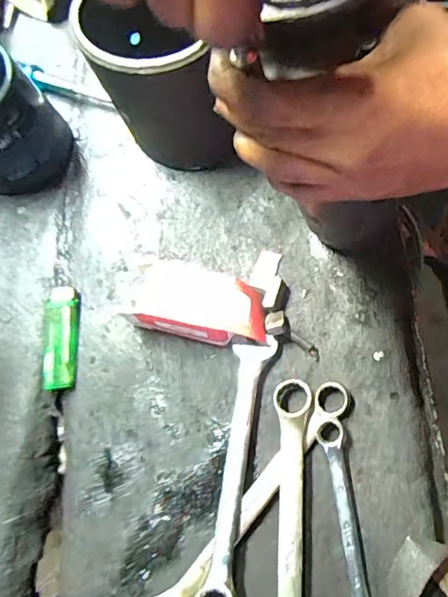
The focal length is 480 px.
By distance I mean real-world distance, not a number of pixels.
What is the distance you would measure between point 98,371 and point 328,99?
28.6 centimetres

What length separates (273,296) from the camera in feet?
1.24

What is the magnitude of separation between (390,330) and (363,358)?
3.0 centimetres

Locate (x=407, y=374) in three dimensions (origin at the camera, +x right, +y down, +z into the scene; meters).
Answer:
(0.143, 0.058, 0.345)

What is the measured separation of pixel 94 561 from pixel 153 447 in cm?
7.8

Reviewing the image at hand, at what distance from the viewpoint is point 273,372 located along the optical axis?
1.243ft

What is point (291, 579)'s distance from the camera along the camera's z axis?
0.32 meters

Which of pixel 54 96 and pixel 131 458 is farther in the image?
pixel 54 96

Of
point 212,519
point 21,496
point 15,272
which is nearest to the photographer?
point 212,519

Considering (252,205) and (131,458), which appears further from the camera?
(252,205)

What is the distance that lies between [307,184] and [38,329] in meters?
0.27

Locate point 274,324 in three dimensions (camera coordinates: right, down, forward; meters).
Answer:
(0.044, 0.019, 0.366)

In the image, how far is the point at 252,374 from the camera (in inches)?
14.70

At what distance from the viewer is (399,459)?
331mm

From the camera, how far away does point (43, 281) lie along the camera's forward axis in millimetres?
441

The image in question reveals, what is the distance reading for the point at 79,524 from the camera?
377 millimetres

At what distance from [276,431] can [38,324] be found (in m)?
0.21

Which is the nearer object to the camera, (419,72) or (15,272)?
(419,72)

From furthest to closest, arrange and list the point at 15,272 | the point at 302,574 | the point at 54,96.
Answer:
the point at 54,96 > the point at 15,272 > the point at 302,574

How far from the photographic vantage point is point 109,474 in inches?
15.09

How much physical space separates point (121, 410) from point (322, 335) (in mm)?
161

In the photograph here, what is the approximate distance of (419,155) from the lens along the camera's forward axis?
208mm

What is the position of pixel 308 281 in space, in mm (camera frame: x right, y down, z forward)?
(76, -15, 390)
